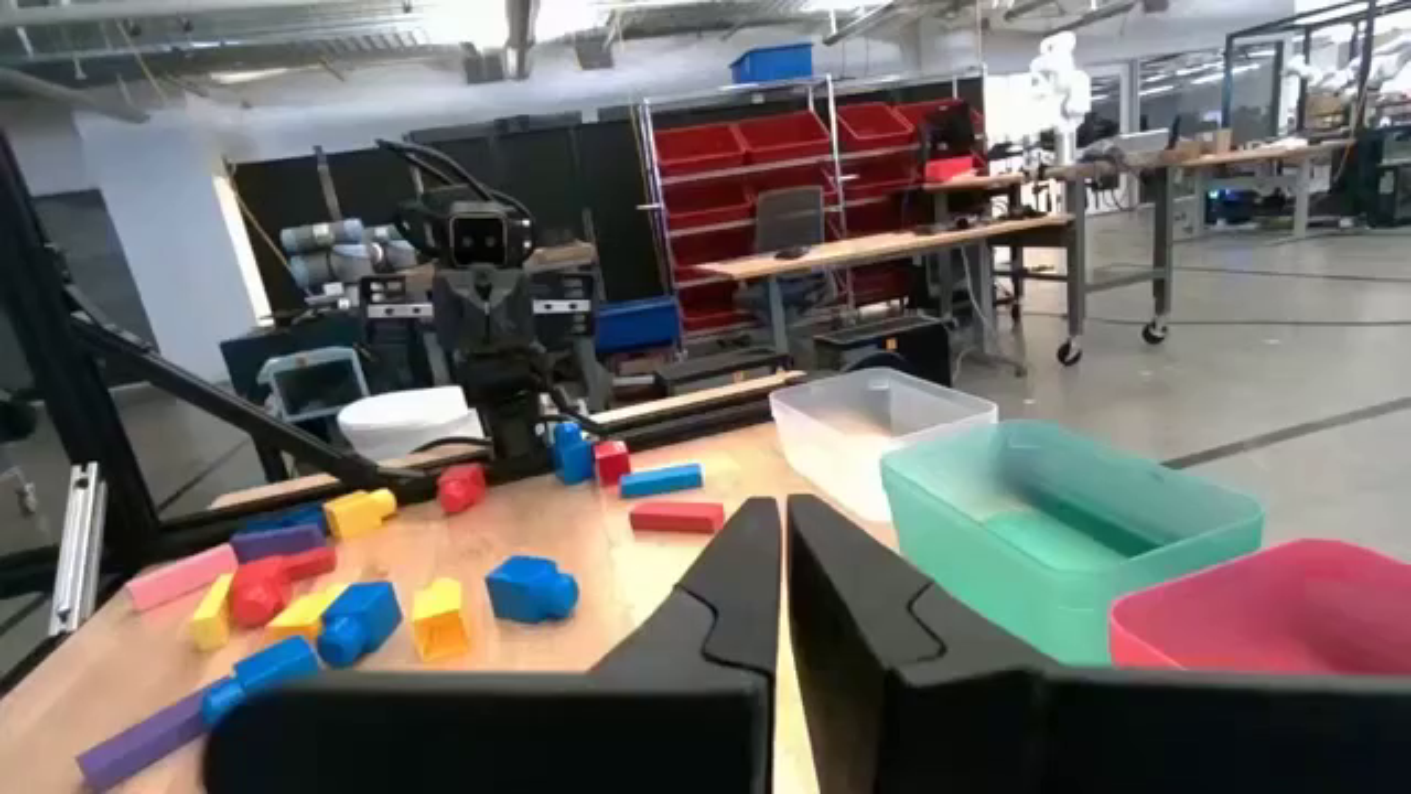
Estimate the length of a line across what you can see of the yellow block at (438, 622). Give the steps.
True span ≈ 4.7 cm
Opposite edges: (434, 584), (443, 656)
Span in the image = √((443 - 434)² + (656 - 584)²) = 73 px
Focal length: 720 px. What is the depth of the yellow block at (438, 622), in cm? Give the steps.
Depth = focal length · true span / span in the image = 720 · 4.7 / 73 = 46.4 cm
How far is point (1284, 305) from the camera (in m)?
3.807
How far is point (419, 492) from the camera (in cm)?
71.9
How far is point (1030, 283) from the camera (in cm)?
469.2
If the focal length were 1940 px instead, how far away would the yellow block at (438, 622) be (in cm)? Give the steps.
Depth = focal length · true span / span in the image = 1940 · 4.7 / 73 = 124.9 cm
